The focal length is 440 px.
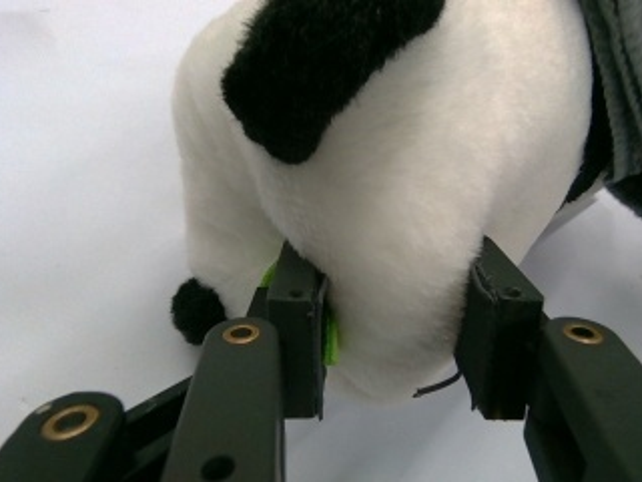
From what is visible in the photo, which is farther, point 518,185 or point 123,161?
point 123,161

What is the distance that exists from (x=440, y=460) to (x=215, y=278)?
0.331 ft

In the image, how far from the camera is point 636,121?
13.9cm

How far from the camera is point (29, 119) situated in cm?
20.2

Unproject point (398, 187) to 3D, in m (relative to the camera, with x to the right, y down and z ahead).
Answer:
(0.015, -0.010, 0.082)

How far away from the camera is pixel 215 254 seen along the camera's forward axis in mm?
131

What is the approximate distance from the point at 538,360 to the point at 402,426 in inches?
3.86

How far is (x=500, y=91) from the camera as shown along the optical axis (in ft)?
0.348

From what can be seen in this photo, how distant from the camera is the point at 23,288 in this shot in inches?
6.09

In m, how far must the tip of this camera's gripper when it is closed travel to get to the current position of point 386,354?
0.027

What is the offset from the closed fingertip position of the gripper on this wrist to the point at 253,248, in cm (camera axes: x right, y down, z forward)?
(-3.5, -0.6, 0.7)

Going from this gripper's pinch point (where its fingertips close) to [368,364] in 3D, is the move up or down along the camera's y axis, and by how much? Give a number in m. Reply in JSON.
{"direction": "down", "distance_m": 0.019}

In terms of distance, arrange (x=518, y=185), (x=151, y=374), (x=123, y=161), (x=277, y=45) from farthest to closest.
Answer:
(x=123, y=161) → (x=151, y=374) → (x=518, y=185) → (x=277, y=45)

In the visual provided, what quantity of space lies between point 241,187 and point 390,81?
0.042 metres

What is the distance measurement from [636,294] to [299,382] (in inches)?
9.23

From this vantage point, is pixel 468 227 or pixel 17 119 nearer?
pixel 468 227

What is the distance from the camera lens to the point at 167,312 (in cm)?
16.2

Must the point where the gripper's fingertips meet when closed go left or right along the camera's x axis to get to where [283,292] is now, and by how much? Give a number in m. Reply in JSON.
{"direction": "left", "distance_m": 0.023}

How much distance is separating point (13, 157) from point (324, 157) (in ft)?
0.545

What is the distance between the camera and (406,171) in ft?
0.268

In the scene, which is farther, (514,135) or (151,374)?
(151,374)

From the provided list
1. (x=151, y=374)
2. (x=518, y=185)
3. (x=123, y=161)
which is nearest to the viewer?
(x=518, y=185)

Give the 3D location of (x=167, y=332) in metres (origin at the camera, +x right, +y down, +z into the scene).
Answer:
(-0.054, 0.032, 0.157)

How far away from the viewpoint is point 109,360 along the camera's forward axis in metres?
0.147

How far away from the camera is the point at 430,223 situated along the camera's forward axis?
0.268 feet

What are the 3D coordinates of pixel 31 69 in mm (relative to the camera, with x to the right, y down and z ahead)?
(-143, -85, 222)
